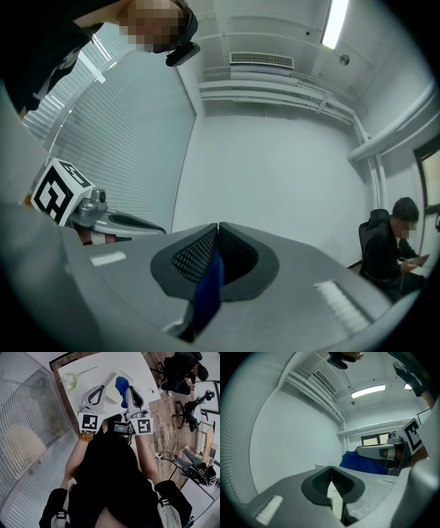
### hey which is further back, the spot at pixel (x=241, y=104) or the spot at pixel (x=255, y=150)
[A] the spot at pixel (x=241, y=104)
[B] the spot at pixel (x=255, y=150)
[A]

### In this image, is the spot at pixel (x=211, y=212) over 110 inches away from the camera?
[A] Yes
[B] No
[B]

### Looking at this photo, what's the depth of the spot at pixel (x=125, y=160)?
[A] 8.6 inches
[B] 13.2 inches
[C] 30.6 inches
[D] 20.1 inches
[D]

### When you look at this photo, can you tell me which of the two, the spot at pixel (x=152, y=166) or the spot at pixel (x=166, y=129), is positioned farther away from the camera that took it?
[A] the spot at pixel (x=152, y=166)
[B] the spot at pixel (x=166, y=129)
[B]

